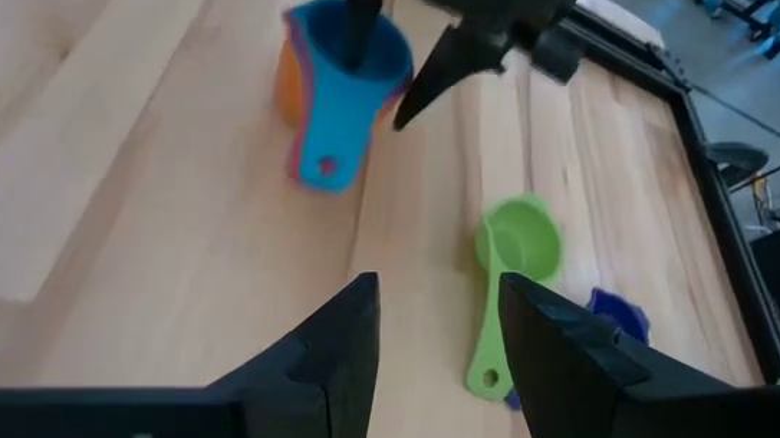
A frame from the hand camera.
Find the gripper displacement, left-right and up-down in the camera view, that aligns it with the handle at pixel (x=489, y=381). Use cm. Answer in a sentence.
Shift it 4.2 cm right and 13.9 cm down.
How far in front of the end effector tip, along its axis, is the handle at pixel (x=489, y=381) in cm? Tell me briefly.
Looks like 13.1 cm.
